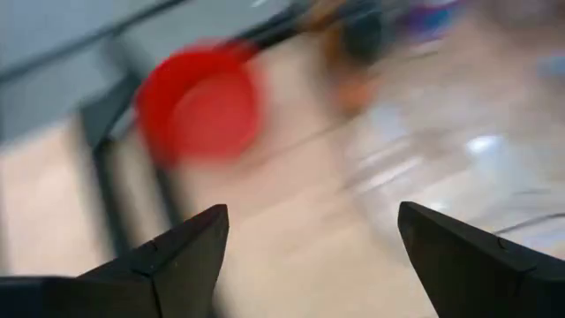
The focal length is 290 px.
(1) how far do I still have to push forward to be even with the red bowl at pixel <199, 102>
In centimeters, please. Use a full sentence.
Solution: Ignoring sideways offset, the red bowl at pixel <199, 102> is ahead of the fingertips along the approach axis by 21.3 cm.
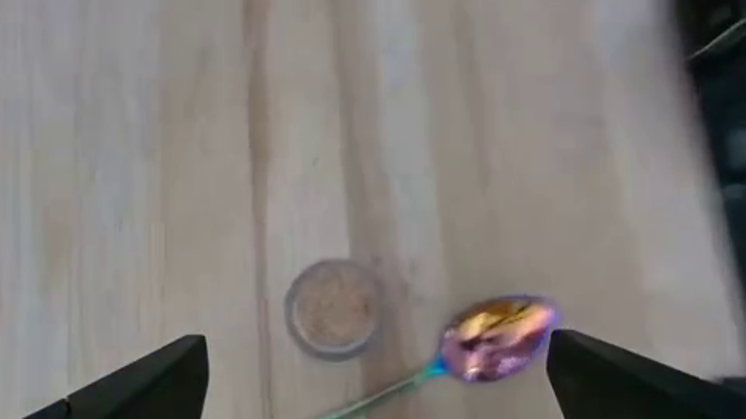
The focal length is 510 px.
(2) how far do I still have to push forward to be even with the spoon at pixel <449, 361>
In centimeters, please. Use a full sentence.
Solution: Ignoring sideways offset, the spoon at pixel <449, 361> is ahead of the fingertips along the approach axis by 11.9 cm.
